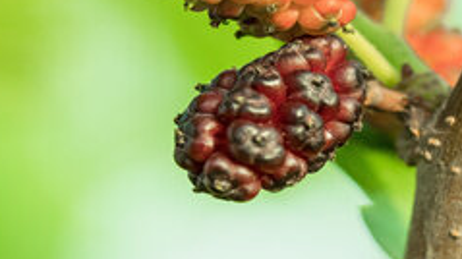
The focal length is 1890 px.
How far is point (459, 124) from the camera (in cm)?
18.3
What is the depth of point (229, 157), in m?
0.182
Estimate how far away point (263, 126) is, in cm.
18.0
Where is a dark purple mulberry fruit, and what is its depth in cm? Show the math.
Position in the image: (271, 118)
Opposite edges: (188, 171), (362, 66)
Size in the image = sqrt((362 - 188)^2 + (171 - 66)^2) = 203 px
Actual size ≈ 2.0 cm
Distance from the camera = focal length * actual size / size in the image = 1890 * 2.0 / 203 = 18.6 cm
